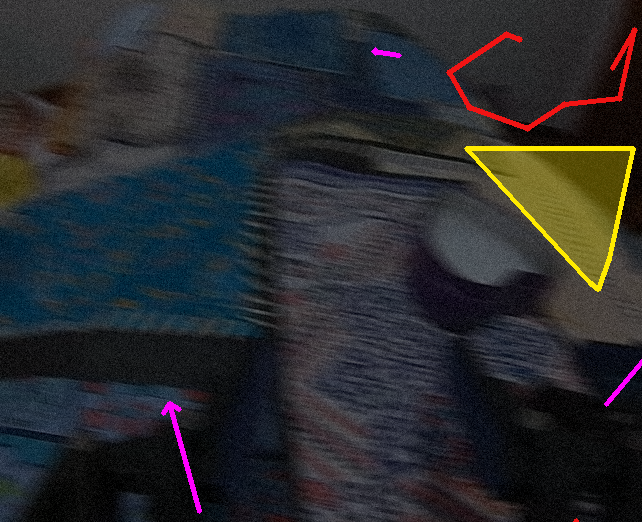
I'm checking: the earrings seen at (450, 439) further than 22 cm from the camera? No
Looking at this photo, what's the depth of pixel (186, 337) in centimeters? 17.1 cm
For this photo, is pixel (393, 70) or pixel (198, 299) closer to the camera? Pixel (198, 299)
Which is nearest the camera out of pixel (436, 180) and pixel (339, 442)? Pixel (339, 442)
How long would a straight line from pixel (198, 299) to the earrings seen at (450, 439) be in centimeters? 14.4 cm
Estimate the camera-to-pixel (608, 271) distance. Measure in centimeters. 26.3 cm
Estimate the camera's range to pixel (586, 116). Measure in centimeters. 164.0 cm
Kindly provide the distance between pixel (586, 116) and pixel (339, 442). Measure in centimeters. 229.1 cm
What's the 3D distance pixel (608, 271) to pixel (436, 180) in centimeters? 18.0 cm
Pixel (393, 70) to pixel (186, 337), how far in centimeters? 67.9 cm
